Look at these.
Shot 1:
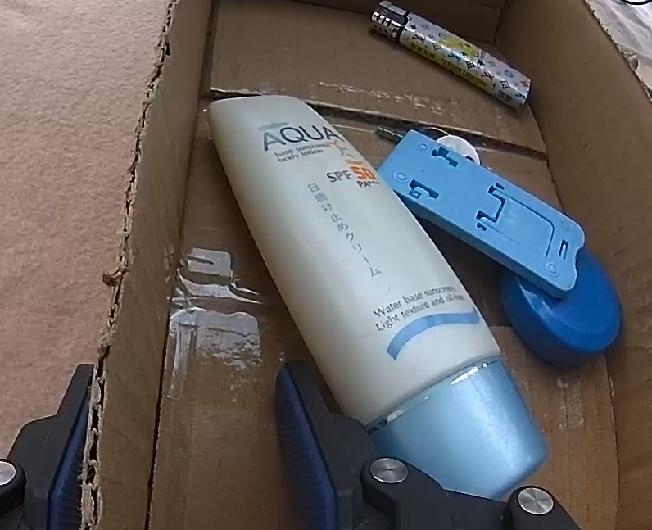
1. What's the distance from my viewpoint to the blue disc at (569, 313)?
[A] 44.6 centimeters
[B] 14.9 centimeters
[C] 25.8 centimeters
[B] 14.9 centimeters
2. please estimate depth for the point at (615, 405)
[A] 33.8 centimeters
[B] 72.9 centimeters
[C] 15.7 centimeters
[C] 15.7 centimeters
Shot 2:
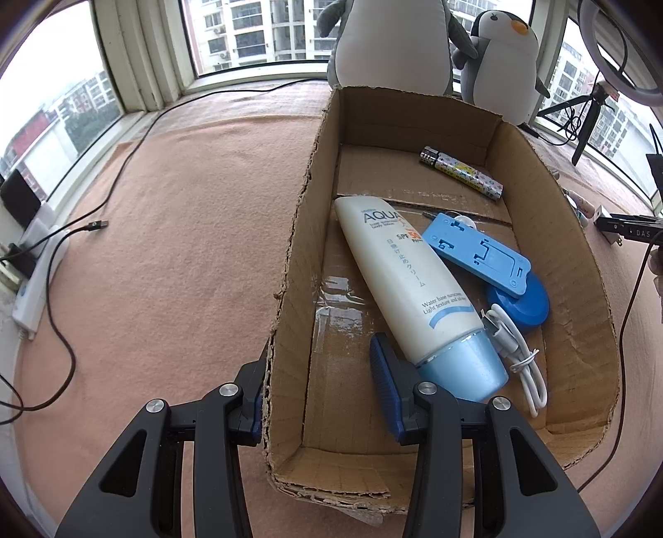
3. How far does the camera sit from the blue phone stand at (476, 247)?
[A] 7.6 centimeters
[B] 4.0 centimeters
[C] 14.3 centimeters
[C] 14.3 centimeters
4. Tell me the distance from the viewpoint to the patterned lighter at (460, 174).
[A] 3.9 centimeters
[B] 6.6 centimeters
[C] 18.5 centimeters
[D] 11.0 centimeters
[C] 18.5 centimeters
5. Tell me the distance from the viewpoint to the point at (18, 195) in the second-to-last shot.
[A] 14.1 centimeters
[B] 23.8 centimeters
[A] 14.1 centimeters
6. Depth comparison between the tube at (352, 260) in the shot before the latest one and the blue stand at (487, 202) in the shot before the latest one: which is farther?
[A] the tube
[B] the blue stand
[B] the blue stand
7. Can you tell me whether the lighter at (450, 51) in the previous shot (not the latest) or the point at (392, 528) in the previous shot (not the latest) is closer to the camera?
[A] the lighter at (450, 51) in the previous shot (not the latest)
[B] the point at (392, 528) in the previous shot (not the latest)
[B] the point at (392, 528) in the previous shot (not the latest)
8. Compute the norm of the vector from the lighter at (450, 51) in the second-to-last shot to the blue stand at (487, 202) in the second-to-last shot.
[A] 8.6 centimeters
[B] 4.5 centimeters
[A] 8.6 centimeters
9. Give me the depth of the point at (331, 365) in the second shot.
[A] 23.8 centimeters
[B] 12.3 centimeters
[B] 12.3 centimeters
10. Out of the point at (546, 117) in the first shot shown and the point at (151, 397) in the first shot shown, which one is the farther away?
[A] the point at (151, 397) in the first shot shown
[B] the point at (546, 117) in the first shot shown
[B] the point at (546, 117) in the first shot shown
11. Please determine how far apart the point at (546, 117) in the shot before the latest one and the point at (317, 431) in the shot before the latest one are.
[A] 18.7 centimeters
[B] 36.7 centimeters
[A] 18.7 centimeters
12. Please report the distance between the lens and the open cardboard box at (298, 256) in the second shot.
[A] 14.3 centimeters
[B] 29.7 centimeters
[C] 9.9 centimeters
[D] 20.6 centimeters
[C] 9.9 centimeters
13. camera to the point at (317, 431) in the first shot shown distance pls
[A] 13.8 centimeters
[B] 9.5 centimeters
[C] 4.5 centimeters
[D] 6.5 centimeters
[B] 9.5 centimeters
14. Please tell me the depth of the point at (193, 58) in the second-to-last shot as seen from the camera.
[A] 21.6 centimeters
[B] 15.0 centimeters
[B] 15.0 centimeters
